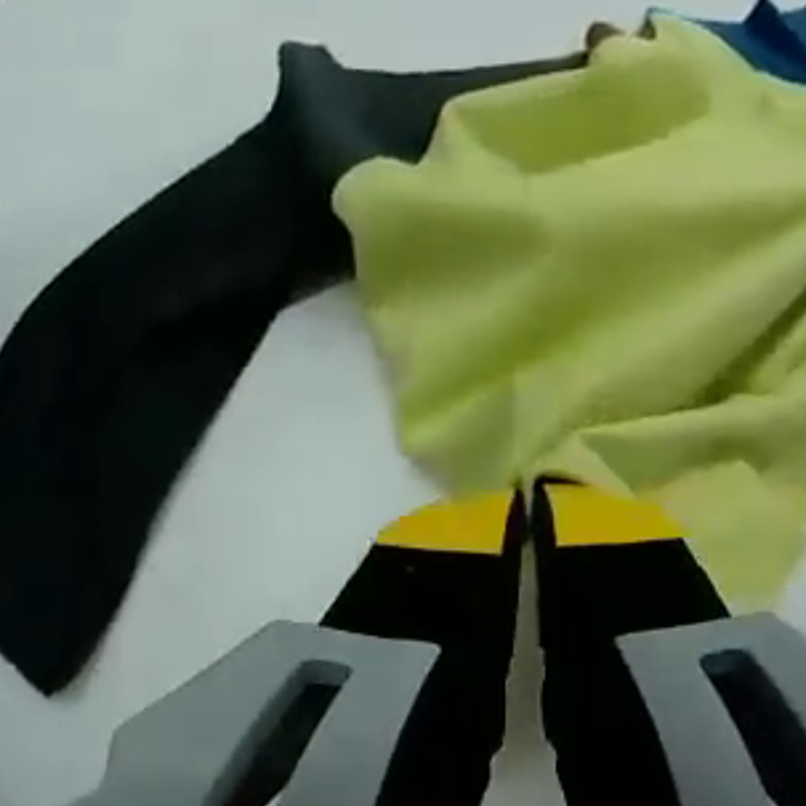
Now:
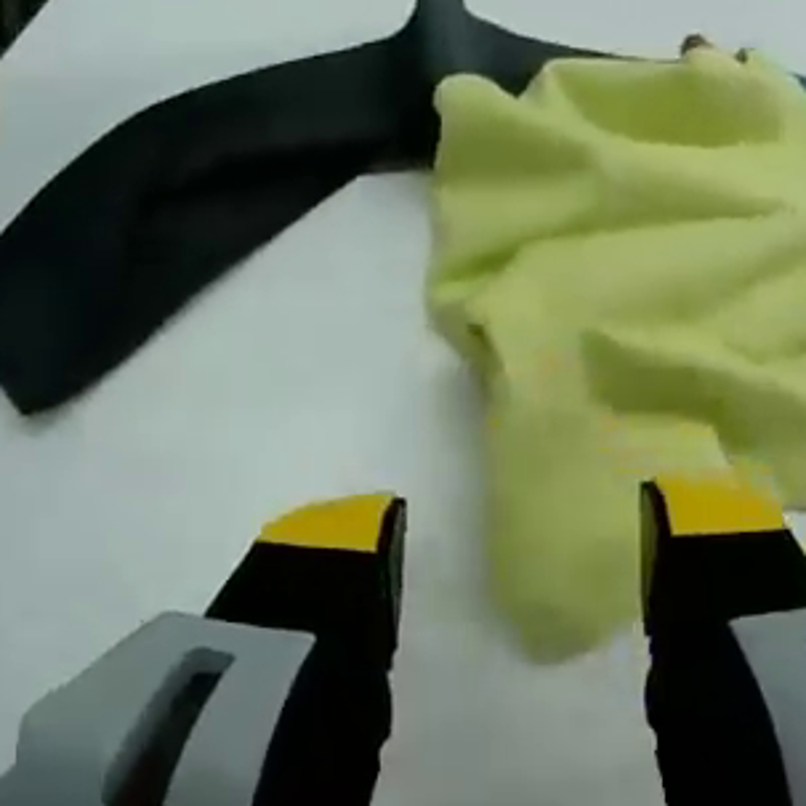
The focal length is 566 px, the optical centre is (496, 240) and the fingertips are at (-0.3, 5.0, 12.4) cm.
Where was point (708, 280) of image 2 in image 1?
[689, 309]
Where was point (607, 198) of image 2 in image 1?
[555, 249]
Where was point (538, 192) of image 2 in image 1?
[479, 275]
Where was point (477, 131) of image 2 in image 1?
[392, 226]
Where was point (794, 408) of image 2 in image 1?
out of view
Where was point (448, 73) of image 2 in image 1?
[340, 166]
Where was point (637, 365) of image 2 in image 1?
[650, 438]
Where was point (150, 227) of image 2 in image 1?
[93, 434]
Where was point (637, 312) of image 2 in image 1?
[628, 378]
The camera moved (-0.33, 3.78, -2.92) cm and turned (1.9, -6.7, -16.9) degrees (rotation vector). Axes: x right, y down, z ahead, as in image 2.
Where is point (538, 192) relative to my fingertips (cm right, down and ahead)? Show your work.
Same point in image 1: (479, 275)
Lens distortion: small
With the camera's turn undone = (479, 275) rotated by (-1.9, 6.7, 16.9) degrees = (532, 297)
Shift in y = 297 - 192 = 105 px
Pixels from centre = 297 - 240 = 57 px
Depth = (focal length * move down - pixels from centre * move ahead) / shift = (566 * 3.78 - 57 * (-2.92)) / 105 = (2139.48 - (-166.44)) / 105 = 2305.92 / 105 = 22.0 cm
Right of the camera = (x - centre x) * depth / focal length = (538 - 496) * 22.0 / 566 = 1.6 cm
Down from the camera = (y - centre y) * depth / focal length = (192 - 240) * 22.0 / 566 = -1.9 cm
From the fingertips = (right, down, depth) - fingertips = (1.6, -1.9, 22.0) - (-0.3, 5.0, 12.4) = (1.9, -6.9, 9.6) cm
Would closing now pinch that exact spot? no
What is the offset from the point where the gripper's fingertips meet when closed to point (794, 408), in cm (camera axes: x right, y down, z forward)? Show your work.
Same point in image 1: out of view, so can't triangulate
Depth ≈ 17.5 cm
Right of the camera ≈ 10.6 cm
Down from the camera ≈ 6.0 cm
From the fingertips = (right, down, depth) - fingertips = (10.6, 6.0, 17.5) - (-0.3, 5.0, 12.4) = (10.9, 1.0, 5.1) cm
Would closing now pinch that exact spot? no
